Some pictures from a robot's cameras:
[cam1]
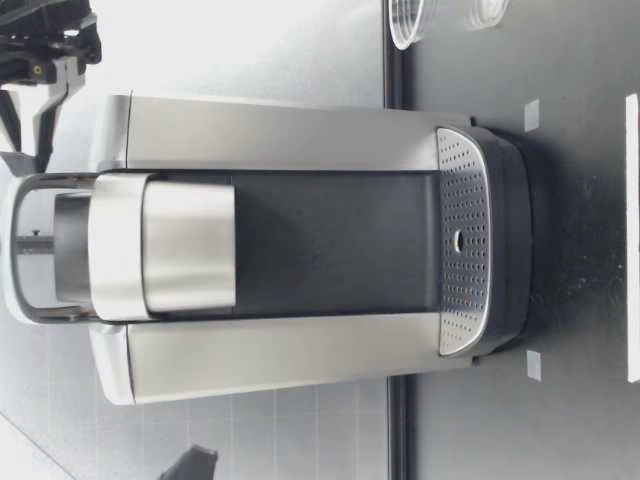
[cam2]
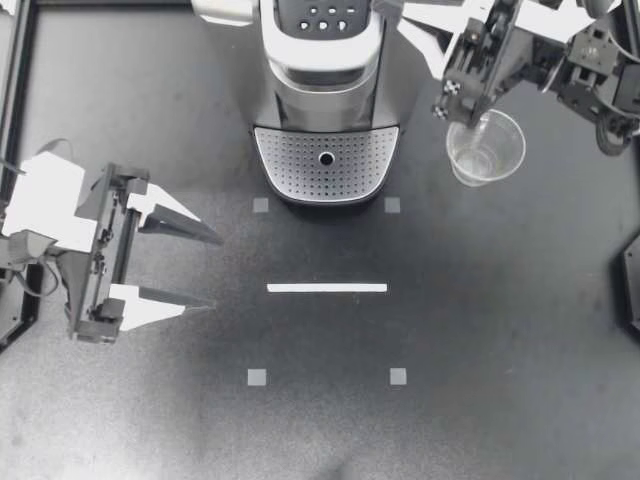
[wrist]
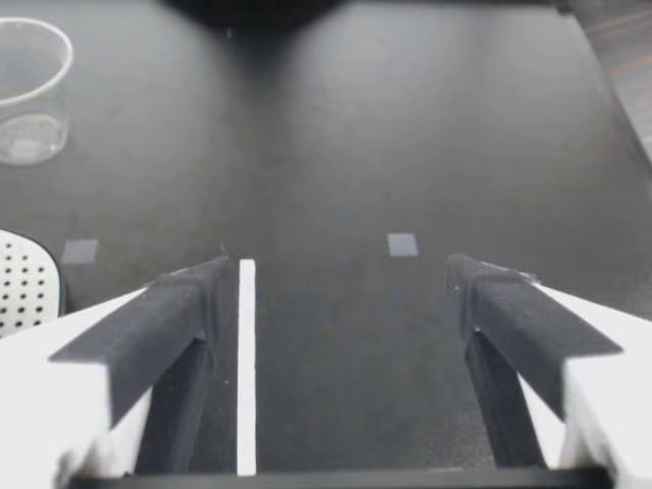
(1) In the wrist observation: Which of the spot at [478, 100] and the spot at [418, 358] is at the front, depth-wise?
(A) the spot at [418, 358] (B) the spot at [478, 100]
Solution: A
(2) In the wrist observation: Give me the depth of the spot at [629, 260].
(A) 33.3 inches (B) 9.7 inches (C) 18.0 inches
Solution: C
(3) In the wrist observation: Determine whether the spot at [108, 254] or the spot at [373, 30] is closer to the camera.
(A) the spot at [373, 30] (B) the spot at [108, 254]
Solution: B
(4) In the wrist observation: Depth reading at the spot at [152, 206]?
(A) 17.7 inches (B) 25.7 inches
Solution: A
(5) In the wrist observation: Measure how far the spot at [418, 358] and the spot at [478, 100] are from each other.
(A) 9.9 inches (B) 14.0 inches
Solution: A
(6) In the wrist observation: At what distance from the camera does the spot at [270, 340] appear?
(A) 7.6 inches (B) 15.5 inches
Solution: B
